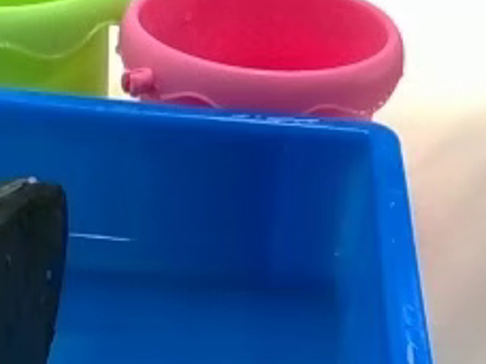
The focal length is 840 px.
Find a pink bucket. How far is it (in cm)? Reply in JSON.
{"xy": [284, 45], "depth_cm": 38.3}
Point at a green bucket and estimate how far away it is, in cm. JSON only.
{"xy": [33, 28], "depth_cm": 31.8}
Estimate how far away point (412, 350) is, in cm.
20.3
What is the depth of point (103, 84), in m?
0.361
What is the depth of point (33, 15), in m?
0.318
